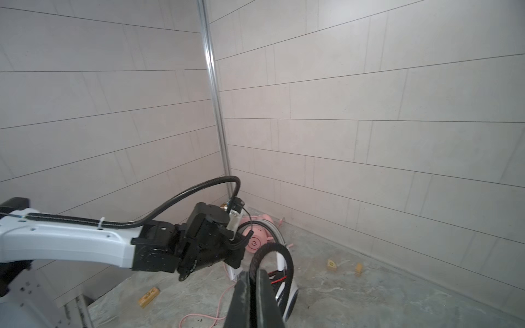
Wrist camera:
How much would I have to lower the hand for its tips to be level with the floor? 48.7 cm
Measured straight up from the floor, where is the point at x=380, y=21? 67.6 cm
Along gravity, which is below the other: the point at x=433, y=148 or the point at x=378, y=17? the point at x=433, y=148
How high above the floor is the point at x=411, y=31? 64.2 cm
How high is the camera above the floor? 57.1 cm
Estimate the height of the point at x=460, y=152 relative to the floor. 38.5 cm
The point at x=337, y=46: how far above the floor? 64.5 cm
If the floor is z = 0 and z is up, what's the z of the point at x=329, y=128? 42.4 cm
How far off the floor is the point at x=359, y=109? 48.0 cm
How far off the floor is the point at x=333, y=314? 0.0 cm
